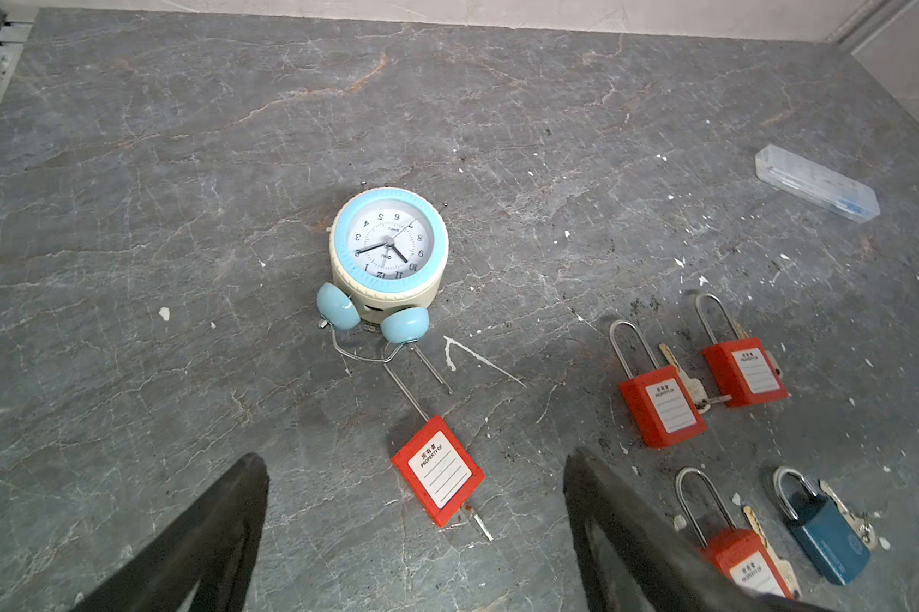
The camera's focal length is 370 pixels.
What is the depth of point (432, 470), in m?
0.221
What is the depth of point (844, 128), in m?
0.490
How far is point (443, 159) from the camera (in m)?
0.357
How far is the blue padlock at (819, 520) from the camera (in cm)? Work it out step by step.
True size ~ 3.6 cm
Edges: (796, 538), (838, 507)
Size in pixels = sqrt((838 - 796)**2 + (538 - 507)**2) = 52 px
Depth = focal length * true size / size in pixels = 370 * 3.6 / 52 = 25.6 cm
